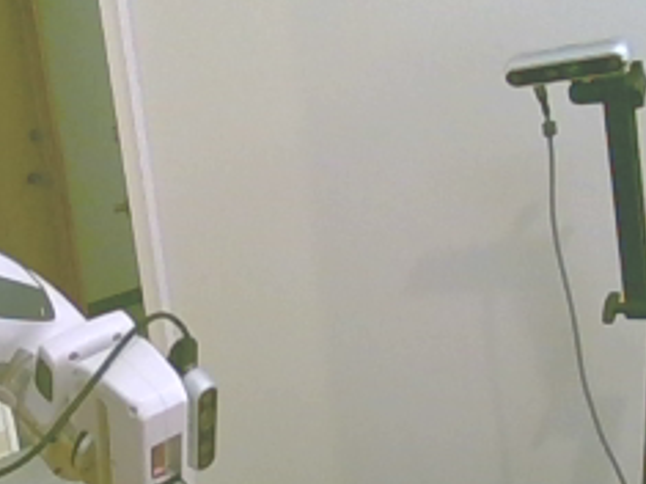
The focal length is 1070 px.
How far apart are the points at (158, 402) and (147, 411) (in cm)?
0.8
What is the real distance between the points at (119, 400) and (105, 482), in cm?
11.7
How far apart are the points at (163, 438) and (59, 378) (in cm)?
7.8
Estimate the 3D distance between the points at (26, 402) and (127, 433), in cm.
11.3
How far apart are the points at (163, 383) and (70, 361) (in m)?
0.069
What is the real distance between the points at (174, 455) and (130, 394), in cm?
6.9
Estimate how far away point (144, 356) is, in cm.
65.2
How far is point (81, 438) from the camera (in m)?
0.708
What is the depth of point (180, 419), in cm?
65.3
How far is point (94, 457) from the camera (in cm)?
72.2
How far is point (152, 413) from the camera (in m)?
0.633
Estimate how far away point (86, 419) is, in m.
0.694
